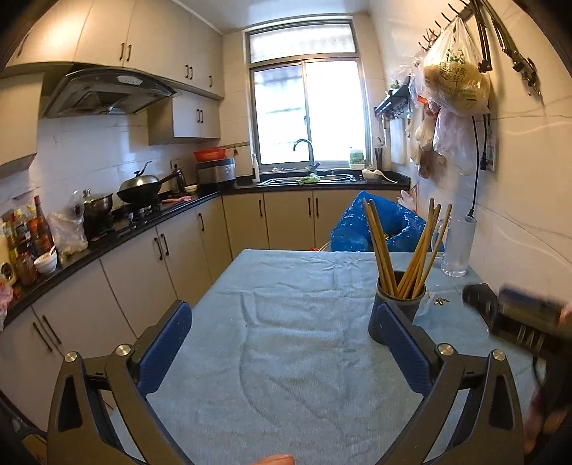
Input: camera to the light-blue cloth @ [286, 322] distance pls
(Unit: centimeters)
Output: 38.2 cm.
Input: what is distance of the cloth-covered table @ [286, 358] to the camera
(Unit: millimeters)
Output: 304 mm.
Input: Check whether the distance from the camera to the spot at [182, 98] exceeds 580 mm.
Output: Yes.
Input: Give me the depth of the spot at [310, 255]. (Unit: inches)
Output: 24.8 in.
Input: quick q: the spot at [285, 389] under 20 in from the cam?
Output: Yes.
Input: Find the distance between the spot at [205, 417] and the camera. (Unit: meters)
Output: 0.200 m.
